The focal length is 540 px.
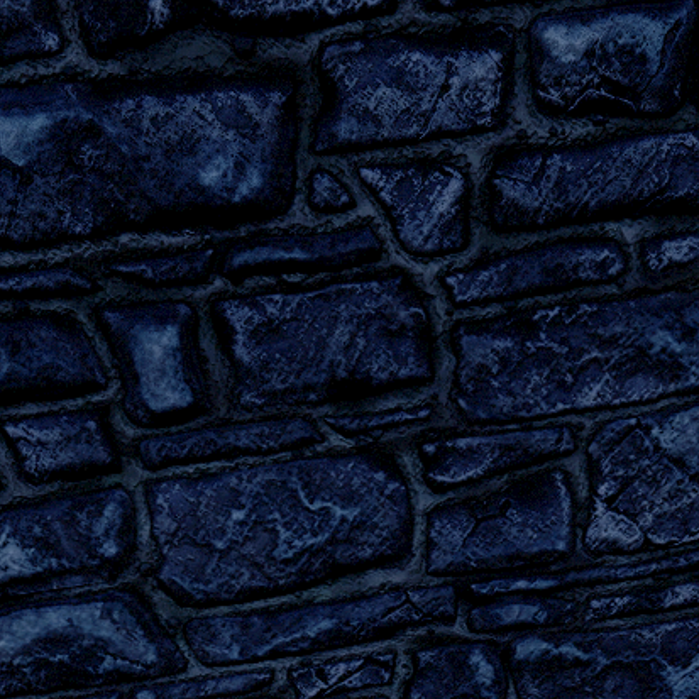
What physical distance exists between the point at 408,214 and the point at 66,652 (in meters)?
1.98

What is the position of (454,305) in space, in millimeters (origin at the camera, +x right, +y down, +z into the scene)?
(320, -128, 1633)

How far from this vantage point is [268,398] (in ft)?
5.63

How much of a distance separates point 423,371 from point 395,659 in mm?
1159

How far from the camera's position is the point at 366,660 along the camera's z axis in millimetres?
2010

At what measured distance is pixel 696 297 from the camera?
1.63m

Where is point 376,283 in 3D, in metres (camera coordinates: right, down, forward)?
(0.08, -0.19, 1.62)

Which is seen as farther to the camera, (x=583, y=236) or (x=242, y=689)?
(x=242, y=689)

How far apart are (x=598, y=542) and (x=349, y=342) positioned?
115 centimetres

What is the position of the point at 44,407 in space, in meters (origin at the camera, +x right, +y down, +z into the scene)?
(-0.95, 0.19, 1.72)

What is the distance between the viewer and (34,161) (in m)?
1.53

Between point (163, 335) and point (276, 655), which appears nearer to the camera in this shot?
point (163, 335)

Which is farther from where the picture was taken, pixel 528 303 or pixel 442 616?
pixel 442 616

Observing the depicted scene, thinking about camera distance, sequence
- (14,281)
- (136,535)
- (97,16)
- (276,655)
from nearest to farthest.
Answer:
1. (97,16)
2. (14,281)
3. (136,535)
4. (276,655)

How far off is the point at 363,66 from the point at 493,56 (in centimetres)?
34

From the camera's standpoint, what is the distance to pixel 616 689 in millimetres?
2059

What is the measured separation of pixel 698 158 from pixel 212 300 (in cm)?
145

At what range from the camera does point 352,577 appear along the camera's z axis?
1.90 meters

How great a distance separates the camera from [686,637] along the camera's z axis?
1989 millimetres

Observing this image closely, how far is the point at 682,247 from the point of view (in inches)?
62.4

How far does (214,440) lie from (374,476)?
539mm

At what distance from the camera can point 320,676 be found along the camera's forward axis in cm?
203

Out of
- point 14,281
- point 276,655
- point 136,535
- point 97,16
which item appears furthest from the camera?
point 276,655
